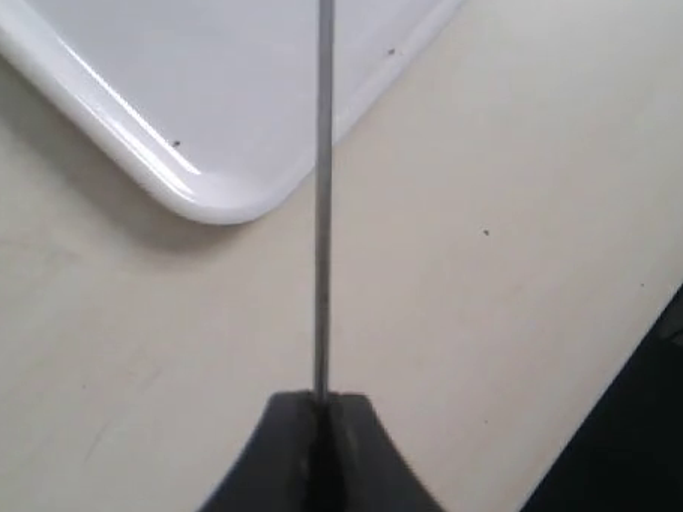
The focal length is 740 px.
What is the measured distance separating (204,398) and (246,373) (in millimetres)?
17

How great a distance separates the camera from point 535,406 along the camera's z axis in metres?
0.304

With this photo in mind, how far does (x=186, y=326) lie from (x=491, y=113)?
0.487 feet

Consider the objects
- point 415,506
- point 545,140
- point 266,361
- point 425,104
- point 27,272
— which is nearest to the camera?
point 415,506

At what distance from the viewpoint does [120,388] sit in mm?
236

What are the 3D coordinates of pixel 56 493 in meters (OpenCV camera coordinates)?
(-0.088, 0.073, 0.227)

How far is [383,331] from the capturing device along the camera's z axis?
276mm

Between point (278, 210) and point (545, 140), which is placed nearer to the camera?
point (278, 210)

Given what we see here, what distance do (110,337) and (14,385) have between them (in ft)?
0.102

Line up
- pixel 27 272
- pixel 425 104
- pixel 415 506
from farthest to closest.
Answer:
pixel 425 104 > pixel 27 272 > pixel 415 506

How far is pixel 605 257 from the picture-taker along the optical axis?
32.2 centimetres

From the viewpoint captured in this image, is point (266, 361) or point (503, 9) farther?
point (503, 9)

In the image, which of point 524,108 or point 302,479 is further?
point 524,108

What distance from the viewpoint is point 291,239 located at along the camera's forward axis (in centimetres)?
26.2

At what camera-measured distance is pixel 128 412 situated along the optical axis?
236 mm

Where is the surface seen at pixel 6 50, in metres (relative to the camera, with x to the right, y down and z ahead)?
(-0.100, -0.061, 0.219)

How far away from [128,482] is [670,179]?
10.27 inches

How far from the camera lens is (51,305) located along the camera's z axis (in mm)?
228

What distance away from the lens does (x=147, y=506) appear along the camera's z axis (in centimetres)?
23.8

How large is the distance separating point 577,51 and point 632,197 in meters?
0.068

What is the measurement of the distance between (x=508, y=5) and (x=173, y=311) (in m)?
0.183

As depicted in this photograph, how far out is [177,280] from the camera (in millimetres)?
245

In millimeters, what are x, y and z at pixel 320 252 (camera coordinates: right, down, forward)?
(-8, -1, 266)
